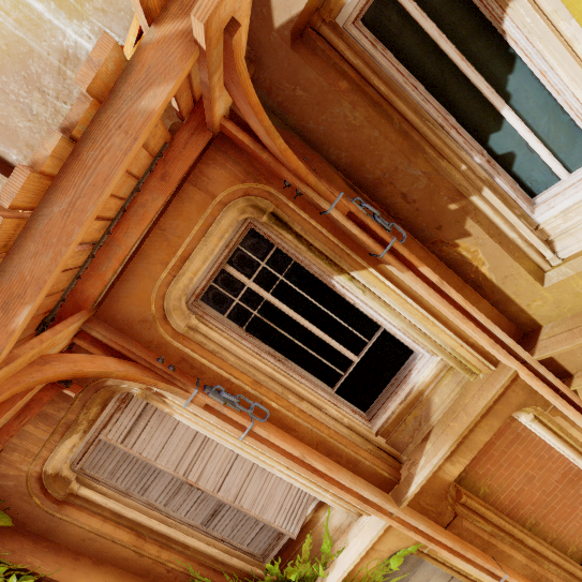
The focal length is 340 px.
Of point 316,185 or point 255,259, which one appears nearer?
point 316,185

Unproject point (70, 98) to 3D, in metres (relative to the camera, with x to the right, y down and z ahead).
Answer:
(-2.22, -1.93, 3.40)

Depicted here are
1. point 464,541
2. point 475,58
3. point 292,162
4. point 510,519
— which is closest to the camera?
point 292,162

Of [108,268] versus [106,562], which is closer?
[108,268]

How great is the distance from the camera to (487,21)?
9.11ft

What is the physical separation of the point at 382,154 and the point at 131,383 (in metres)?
3.15

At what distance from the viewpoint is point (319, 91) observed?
2.90 meters

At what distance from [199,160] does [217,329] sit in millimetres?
1649

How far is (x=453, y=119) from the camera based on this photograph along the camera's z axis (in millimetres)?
3188

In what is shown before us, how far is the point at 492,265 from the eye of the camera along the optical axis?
355 centimetres

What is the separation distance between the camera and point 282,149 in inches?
104

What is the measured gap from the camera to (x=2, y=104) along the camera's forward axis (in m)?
3.62

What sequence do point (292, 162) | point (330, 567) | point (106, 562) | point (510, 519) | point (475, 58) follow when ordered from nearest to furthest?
point (292, 162), point (475, 58), point (106, 562), point (330, 567), point (510, 519)

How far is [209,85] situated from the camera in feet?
6.24

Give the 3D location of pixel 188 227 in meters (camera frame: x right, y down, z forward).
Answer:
(-0.94, -0.57, 3.10)

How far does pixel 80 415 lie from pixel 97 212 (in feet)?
8.52

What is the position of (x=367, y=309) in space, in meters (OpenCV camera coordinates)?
(0.84, 0.21, 3.90)

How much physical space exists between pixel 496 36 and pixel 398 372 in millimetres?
3310

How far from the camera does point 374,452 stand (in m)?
4.03

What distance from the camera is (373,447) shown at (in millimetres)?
4053

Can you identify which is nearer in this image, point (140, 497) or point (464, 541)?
point (140, 497)

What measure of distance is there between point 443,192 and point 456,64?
3.25ft

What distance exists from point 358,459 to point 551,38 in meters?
3.99
